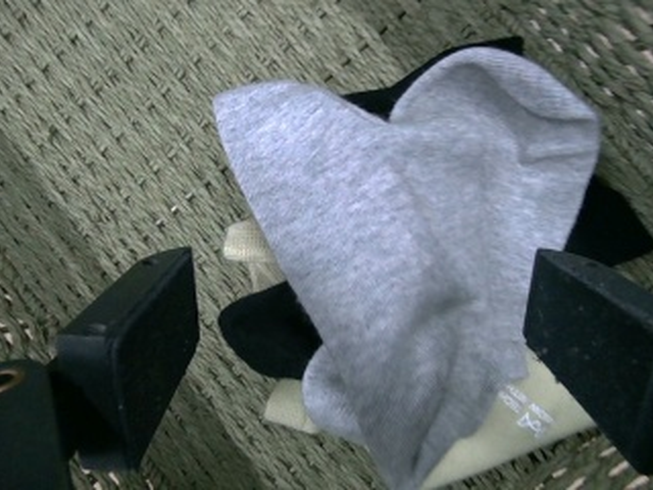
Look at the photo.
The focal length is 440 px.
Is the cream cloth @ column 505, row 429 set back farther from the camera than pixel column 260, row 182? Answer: Yes.
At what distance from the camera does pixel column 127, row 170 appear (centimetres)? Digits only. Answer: 20.9
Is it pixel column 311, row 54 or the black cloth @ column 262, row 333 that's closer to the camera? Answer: black cloth @ column 262, row 333
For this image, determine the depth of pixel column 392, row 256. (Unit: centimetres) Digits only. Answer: 12.6
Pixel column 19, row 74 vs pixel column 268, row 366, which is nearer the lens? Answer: pixel column 268, row 366
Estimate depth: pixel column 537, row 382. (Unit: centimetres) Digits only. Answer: 16.4
